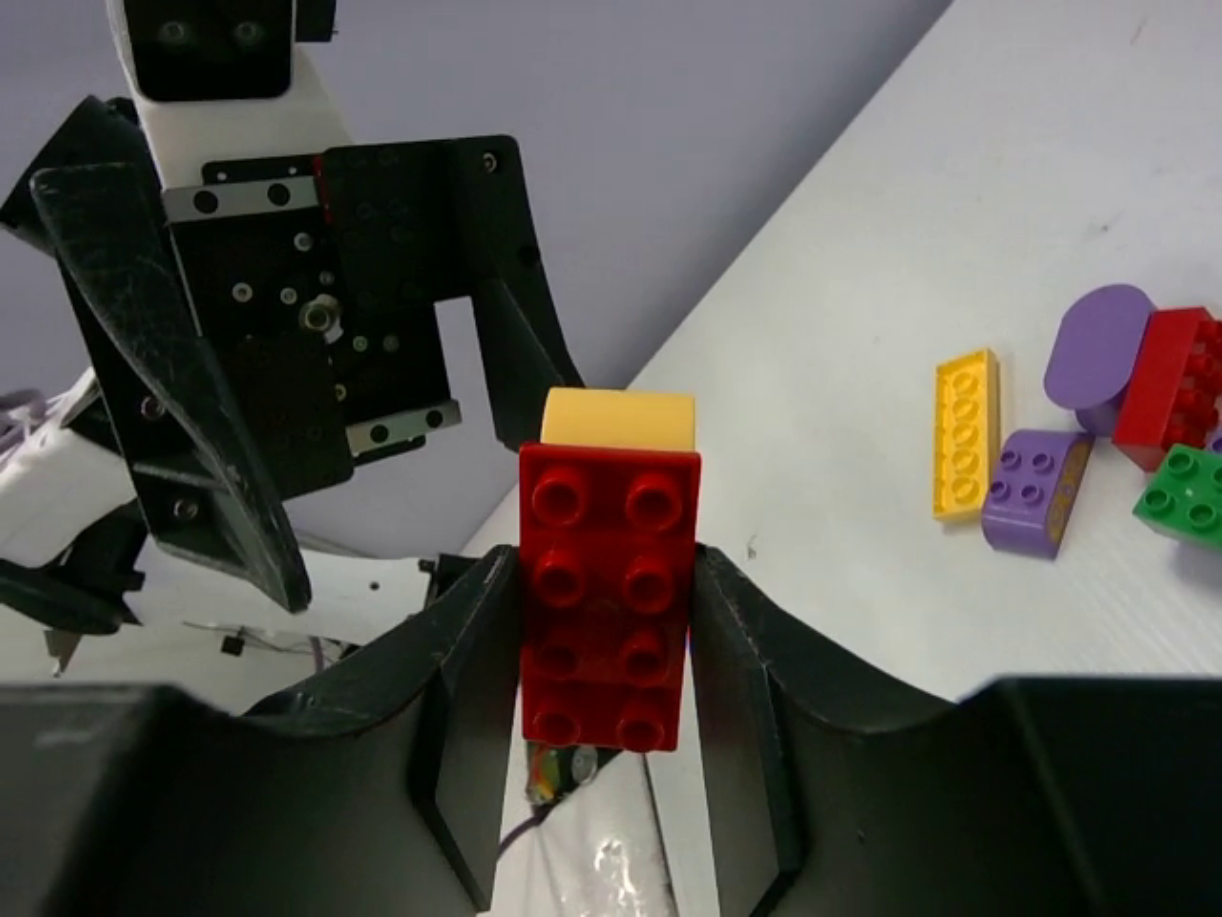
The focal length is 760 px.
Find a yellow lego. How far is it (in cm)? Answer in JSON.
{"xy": [615, 415], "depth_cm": 14.1}
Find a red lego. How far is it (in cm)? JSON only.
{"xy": [610, 593], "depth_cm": 13.5}
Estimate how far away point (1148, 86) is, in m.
0.404
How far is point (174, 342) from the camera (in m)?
0.178
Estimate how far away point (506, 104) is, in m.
0.613
